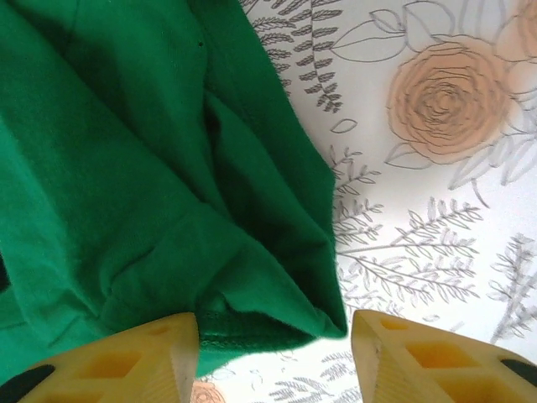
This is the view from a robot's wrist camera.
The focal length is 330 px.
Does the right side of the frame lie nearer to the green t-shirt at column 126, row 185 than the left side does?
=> No
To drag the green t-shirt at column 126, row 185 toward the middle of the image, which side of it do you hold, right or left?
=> Right
